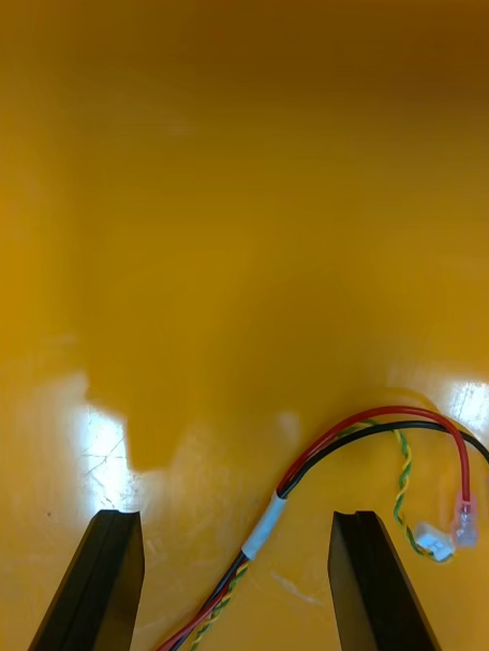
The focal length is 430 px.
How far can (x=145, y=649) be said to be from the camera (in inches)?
5.64

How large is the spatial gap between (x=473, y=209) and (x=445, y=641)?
0.152m

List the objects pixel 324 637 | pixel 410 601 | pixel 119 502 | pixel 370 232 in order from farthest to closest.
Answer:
pixel 324 637 → pixel 119 502 → pixel 370 232 → pixel 410 601

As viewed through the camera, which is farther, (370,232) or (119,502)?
(119,502)

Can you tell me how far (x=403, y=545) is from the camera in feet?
0.439

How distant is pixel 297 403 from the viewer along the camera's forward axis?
0.112 meters

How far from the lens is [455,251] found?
0.331ft

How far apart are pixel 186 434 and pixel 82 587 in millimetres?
42

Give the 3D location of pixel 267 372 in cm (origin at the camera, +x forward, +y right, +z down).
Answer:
(10.8, 0.6, 1.2)

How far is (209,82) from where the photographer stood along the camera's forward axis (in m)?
0.084

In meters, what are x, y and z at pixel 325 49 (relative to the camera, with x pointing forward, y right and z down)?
(0.084, 0.016, -0.056)

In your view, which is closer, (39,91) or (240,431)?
(39,91)

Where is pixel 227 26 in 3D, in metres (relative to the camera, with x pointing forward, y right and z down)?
(0.081, -0.003, -0.059)

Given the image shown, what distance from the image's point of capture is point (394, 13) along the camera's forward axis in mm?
83

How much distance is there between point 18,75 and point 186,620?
0.160 metres

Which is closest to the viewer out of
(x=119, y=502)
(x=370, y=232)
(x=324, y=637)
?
(x=370, y=232)

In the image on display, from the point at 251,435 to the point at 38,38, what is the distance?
0.332 feet

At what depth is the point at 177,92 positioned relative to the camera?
0.277 feet

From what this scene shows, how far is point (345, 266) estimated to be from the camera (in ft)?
0.329

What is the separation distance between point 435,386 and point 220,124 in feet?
0.280

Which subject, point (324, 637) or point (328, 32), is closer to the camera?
point (328, 32)

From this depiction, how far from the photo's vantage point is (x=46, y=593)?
0.430ft

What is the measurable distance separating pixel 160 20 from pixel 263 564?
0.478 ft
